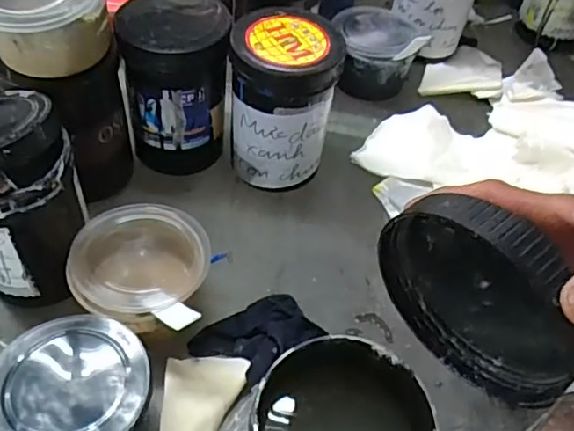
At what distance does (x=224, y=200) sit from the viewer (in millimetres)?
615

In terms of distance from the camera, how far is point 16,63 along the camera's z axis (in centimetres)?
47.2

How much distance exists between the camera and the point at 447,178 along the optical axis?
25.25 inches

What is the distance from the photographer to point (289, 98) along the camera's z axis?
1.719ft

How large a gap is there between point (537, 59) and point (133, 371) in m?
0.691

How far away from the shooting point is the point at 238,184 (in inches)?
24.80

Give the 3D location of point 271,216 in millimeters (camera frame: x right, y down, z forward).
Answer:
(-17, 1, 609)

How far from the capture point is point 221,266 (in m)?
0.559

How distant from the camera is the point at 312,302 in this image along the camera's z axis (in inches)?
21.33

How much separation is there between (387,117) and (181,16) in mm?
291

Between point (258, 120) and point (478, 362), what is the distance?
321mm

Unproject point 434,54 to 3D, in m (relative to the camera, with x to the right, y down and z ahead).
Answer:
(0.197, -0.215, 0.780)

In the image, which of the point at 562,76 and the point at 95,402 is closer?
the point at 95,402

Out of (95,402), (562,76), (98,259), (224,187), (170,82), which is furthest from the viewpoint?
(562,76)

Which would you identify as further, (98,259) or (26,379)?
(98,259)

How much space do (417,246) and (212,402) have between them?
9.20 inches

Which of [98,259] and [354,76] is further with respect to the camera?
[354,76]

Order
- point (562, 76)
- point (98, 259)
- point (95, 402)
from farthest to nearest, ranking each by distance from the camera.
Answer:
point (562, 76)
point (98, 259)
point (95, 402)

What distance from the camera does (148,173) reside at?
626mm

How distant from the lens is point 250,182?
24.45 inches

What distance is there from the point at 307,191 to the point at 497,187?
13.63 inches

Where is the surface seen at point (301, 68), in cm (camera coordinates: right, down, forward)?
(1.3, -13.2, 52.0)

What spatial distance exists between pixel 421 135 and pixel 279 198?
0.195 meters
